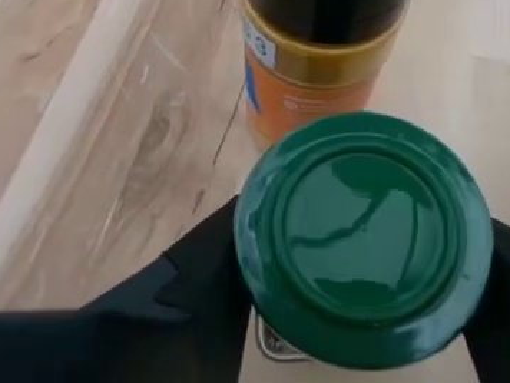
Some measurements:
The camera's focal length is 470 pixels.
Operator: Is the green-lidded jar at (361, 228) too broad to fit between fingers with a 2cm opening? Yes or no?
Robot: yes
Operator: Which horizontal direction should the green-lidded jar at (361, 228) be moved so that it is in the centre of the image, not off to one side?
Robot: left
